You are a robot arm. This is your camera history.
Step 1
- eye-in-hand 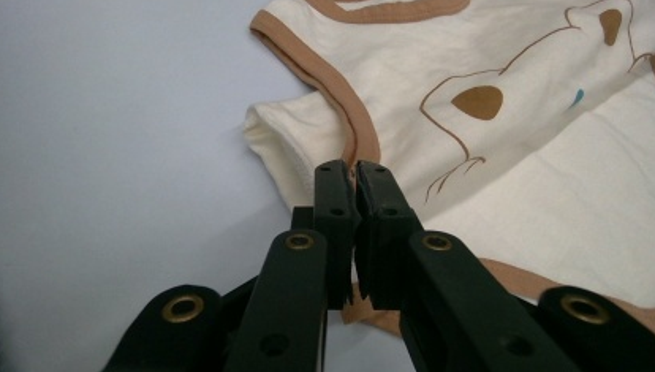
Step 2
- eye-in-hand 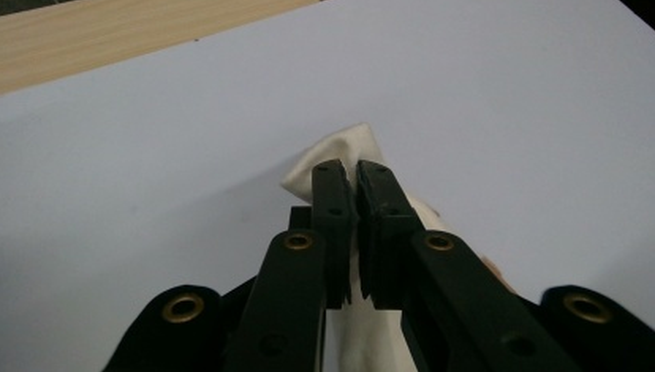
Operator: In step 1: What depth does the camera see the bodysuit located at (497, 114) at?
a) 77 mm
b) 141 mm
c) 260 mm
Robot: b) 141 mm
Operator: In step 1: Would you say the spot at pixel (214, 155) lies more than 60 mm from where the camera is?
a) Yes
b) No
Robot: a) Yes
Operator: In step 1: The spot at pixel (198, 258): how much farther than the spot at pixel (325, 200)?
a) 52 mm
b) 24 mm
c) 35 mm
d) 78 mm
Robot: c) 35 mm
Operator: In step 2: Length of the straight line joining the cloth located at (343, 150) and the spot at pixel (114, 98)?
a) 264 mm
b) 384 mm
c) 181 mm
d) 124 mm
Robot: c) 181 mm
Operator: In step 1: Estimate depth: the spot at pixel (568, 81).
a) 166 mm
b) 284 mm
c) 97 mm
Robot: a) 166 mm
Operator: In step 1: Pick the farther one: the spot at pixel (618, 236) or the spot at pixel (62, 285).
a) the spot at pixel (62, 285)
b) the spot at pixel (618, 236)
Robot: b) the spot at pixel (618, 236)
